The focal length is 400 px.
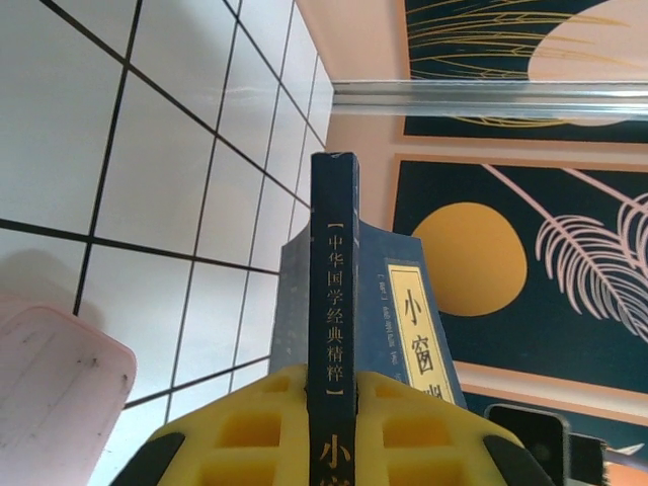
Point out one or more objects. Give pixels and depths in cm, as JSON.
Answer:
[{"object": "book", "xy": [332, 304], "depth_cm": 7.5}]

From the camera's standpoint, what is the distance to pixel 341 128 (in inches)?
27.39

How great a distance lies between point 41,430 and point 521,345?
594 millimetres

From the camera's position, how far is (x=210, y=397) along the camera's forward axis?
35.8cm

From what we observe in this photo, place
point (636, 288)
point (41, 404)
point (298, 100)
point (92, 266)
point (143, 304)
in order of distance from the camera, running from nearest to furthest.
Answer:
point (41, 404), point (92, 266), point (143, 304), point (298, 100), point (636, 288)

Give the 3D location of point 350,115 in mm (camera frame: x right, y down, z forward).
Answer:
(50, -225, 696)

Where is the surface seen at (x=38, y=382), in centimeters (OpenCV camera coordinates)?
(-11.5, 5.6, 16.1)

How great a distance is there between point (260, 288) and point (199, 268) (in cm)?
12.6

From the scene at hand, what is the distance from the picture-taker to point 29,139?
176 millimetres

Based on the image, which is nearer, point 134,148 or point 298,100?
point 134,148

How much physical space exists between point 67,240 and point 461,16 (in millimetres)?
490

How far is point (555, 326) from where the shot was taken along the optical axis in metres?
0.579

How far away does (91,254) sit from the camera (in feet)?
0.706

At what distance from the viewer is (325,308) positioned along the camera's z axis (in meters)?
0.075

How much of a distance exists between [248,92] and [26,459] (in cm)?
30.7

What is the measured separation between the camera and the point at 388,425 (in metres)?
0.068

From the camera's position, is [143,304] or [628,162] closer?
[143,304]

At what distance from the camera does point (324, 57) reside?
579mm
